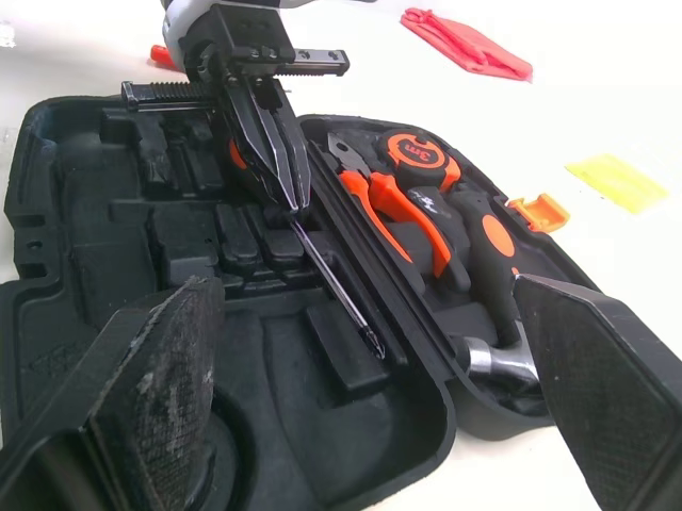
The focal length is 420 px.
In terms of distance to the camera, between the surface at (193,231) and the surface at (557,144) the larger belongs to the surface at (557,144).
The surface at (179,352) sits seventy millimetres from the camera.
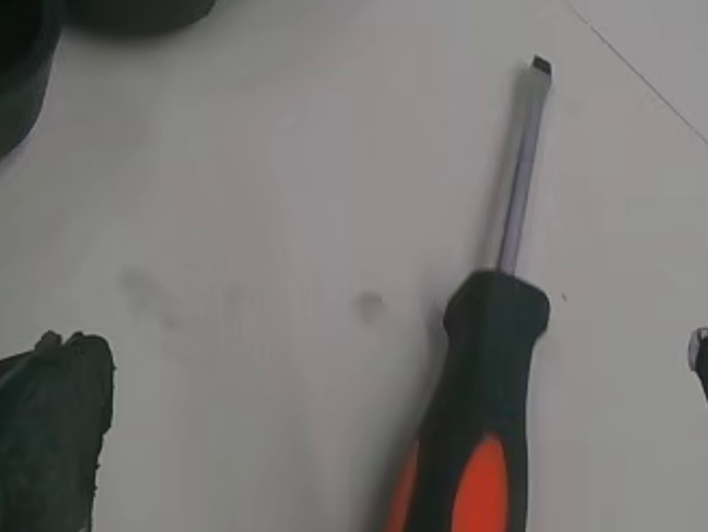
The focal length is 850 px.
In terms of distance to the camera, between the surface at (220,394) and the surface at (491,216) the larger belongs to the surface at (491,216).
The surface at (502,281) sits two hundred millimetres from the camera.
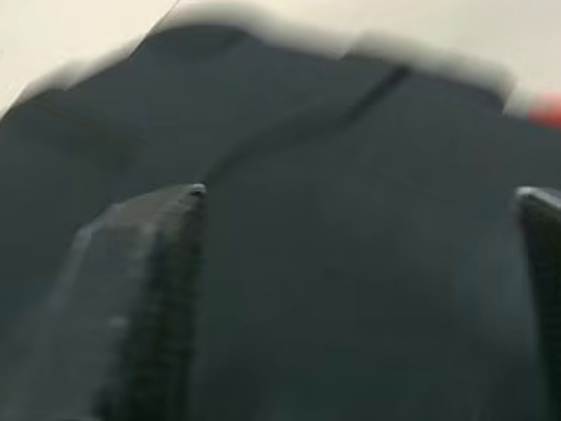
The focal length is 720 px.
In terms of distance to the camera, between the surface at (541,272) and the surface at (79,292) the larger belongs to the surface at (541,272).
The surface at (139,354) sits sixty-four millimetres from the camera.
